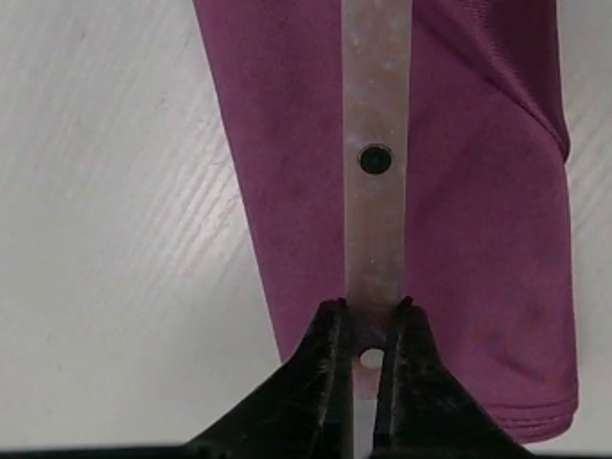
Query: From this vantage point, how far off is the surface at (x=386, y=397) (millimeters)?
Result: 92 mm
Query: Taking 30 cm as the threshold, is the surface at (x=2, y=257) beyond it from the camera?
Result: no
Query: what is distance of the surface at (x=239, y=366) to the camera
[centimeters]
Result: 23.2 cm
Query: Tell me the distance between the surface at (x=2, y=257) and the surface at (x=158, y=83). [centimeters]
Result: 7.6 cm
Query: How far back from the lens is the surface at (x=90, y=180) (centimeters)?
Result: 21.2 cm
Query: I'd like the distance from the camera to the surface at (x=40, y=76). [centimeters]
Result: 20.1 cm
